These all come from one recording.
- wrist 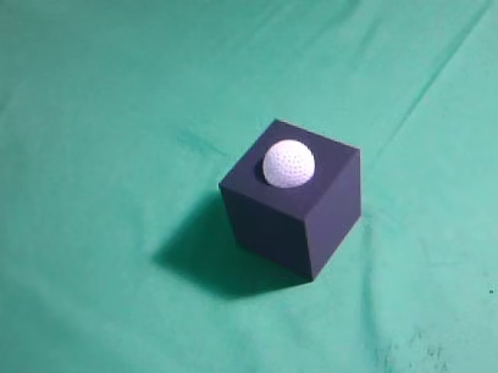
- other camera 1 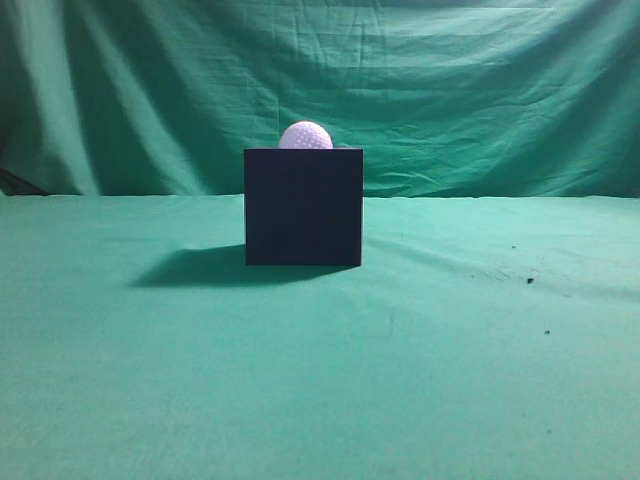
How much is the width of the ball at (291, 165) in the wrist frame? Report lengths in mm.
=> 39
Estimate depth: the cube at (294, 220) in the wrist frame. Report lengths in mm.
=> 439
